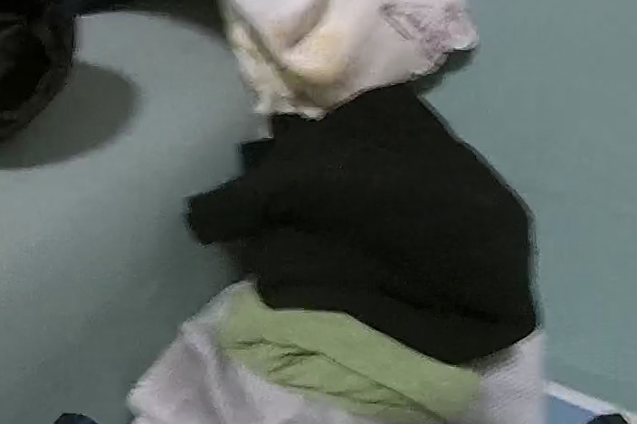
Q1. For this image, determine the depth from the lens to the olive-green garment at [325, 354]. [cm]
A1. Close to 30.2 centimeters.

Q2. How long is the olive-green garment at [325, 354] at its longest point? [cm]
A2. About 14.8 centimeters.

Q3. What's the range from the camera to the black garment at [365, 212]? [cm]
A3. 30.1 centimeters, roughly.

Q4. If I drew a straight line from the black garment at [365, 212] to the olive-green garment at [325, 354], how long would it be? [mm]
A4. I get 81 millimeters.

